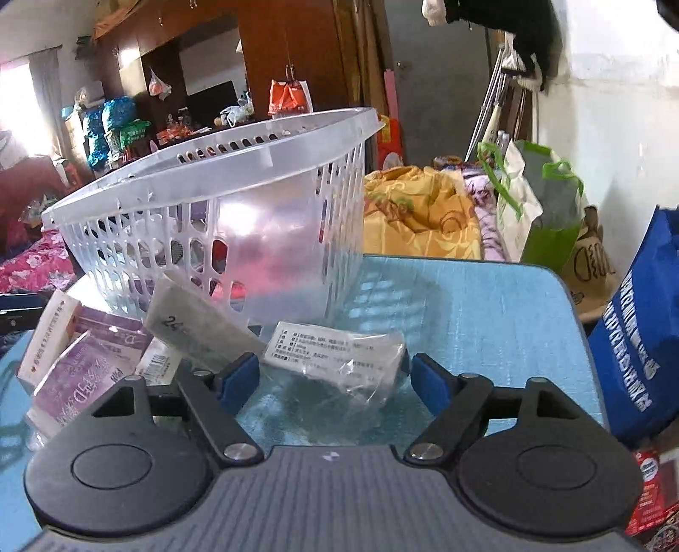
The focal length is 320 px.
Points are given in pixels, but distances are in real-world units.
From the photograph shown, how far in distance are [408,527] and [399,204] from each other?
92.0 cm

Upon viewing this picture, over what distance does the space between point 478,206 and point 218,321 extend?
2.919 ft

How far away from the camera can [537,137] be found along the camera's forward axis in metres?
1.070

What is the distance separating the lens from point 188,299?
0.495 ft

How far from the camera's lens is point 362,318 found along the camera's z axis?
21.4 centimetres

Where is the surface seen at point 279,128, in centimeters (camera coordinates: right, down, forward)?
(-5.2, -14.4, 26.7)

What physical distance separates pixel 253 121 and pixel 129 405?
2661mm

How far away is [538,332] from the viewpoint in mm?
173

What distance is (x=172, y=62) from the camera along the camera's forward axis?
7.684 ft

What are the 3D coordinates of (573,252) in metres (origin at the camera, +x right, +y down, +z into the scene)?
(0.620, -0.081, 0.654)

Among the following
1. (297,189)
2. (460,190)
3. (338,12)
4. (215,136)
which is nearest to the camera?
(297,189)

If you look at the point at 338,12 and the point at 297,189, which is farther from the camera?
the point at 338,12

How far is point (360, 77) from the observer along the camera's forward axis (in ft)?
6.845

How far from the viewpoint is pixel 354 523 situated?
40 mm

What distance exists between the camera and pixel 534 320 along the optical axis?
0.599 ft

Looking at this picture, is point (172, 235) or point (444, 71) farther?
point (444, 71)

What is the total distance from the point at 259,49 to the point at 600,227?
2.417 meters

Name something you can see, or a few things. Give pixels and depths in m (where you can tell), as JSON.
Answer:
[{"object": "dark wooden wardrobe", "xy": [293, 55], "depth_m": 1.855}, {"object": "window", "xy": [16, 110]}]
